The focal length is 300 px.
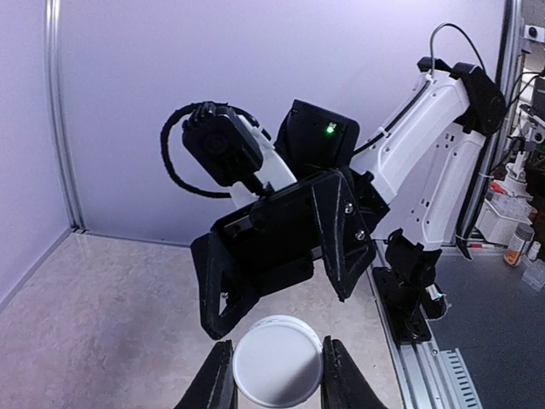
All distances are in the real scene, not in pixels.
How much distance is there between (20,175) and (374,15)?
0.80 m

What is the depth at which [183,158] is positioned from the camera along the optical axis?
2.062ft

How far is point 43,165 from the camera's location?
0.55 m

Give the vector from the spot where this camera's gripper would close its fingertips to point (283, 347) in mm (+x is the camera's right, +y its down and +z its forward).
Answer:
(2, -7, -9)

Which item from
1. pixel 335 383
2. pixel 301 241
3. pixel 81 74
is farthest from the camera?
pixel 81 74

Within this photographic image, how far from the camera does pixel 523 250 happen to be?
585mm

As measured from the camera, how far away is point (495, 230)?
0.68 meters

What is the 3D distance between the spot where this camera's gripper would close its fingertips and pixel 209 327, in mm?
77

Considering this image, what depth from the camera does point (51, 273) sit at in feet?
1.64

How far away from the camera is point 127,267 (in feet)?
1.82

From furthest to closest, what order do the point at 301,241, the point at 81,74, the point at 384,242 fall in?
the point at 384,242, the point at 81,74, the point at 301,241

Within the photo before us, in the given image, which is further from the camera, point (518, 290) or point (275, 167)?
point (518, 290)

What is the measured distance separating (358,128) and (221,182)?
14.9 centimetres

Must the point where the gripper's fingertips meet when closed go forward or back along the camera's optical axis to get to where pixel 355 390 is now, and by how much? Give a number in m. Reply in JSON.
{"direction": "back", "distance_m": 0.032}

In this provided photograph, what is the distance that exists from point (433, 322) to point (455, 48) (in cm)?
55.3

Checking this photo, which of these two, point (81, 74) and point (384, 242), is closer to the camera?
point (81, 74)

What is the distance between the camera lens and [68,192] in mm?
653

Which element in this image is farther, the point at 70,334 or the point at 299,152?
the point at 70,334

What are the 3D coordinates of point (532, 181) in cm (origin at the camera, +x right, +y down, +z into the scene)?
(140.0, -12.3, 119.8)

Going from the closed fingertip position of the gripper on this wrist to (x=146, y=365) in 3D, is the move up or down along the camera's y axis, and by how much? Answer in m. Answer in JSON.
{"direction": "down", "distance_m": 0.183}

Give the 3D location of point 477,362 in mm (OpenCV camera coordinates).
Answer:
(345, 266, 378)

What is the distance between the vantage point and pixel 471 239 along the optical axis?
71.7 centimetres

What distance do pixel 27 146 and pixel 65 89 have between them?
0.539 feet

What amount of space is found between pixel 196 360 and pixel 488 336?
516 millimetres

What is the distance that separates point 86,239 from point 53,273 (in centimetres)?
13.2

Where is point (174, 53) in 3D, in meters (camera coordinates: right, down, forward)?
(-0.197, -0.303, 0.529)

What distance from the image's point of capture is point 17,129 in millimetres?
452
